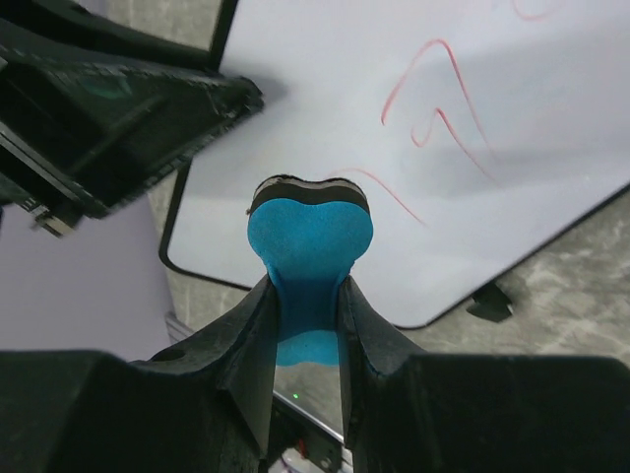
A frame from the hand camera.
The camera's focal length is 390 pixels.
As for pixel column 44, row 266 and pixel column 148, row 22, the farther away is pixel column 44, row 266.
Of the two, pixel column 377, row 360 and pixel column 453, row 103, the one nearest the camera is pixel column 377, row 360.
Pixel column 403, row 116 sits 17 cm from the camera.
The z-distance from the camera to pixel column 276, row 457 is 51 cm.
The straight-line distance between pixel column 453, row 103 and pixel column 377, row 360 is 13 cm.
The distance of pixel column 118, row 214 from pixel column 148, row 22 is about 28 cm.
